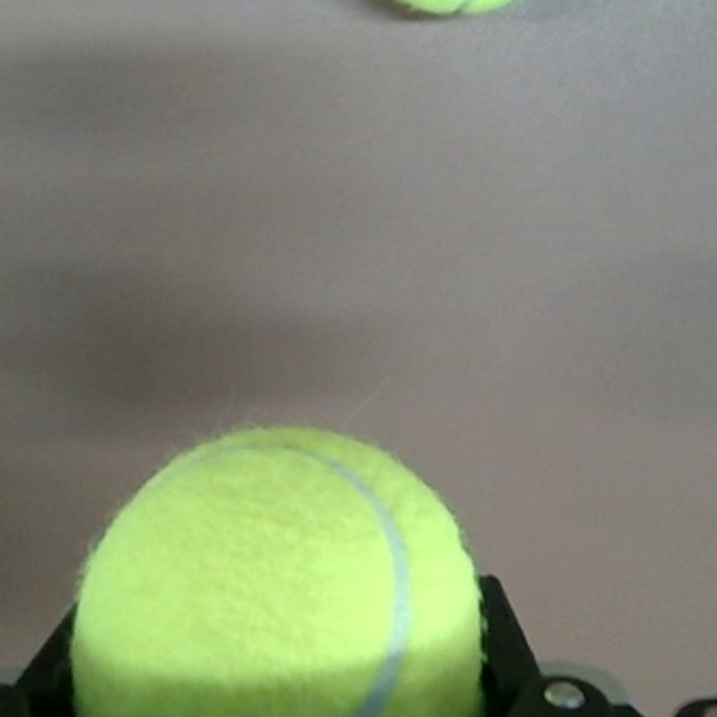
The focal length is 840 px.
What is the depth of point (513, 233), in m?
0.305
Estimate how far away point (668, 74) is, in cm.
28.8
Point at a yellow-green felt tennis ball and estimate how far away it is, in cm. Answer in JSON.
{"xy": [280, 657], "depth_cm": 10.9}
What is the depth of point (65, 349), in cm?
31.5
